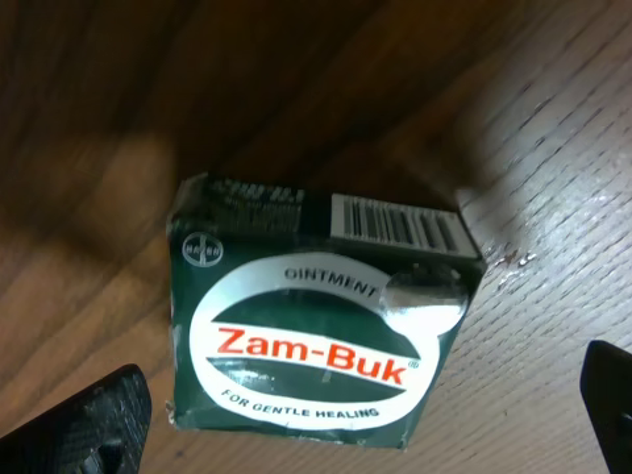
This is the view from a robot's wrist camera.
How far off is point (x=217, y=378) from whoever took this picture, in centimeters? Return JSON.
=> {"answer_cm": 9.9}
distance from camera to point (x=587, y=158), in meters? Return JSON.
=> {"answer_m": 0.094}
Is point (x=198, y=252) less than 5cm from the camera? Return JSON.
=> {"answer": false}
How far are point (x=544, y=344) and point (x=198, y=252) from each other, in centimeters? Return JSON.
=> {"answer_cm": 10.3}
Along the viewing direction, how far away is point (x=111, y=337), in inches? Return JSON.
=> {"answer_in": 5.2}
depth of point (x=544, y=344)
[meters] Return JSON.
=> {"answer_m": 0.122}
